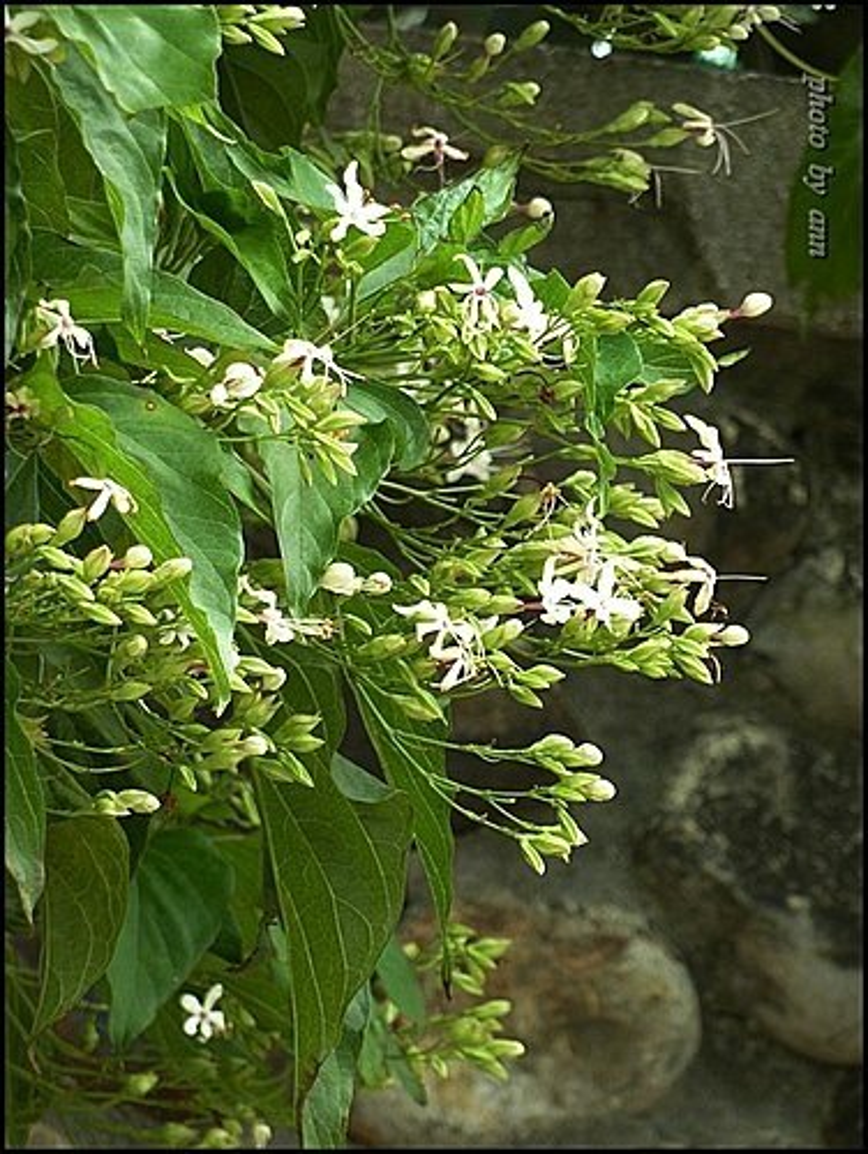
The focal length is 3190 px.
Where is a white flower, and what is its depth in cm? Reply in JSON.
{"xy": [449, 640], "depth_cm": 124.2}
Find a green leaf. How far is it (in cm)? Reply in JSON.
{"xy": [331, 898], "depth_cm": 131.3}
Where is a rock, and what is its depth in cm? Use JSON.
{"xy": [569, 1035], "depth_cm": 198.4}
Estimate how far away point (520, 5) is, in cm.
179.1
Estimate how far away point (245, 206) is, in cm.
123.6
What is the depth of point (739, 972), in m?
2.03
